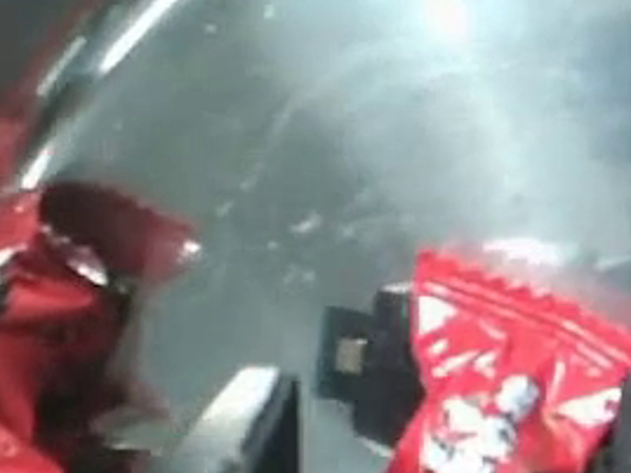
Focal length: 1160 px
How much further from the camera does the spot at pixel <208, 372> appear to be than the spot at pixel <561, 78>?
by 2.1 cm
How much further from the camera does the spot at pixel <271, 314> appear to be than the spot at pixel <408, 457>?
by 2.2 cm
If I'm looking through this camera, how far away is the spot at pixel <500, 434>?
About 12.0 cm from the camera.
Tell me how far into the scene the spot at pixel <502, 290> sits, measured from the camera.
Its depth is about 12.6 cm.
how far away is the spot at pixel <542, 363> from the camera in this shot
12.2 cm from the camera.
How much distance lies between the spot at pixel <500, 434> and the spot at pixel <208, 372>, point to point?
My estimate is 4.4 cm.
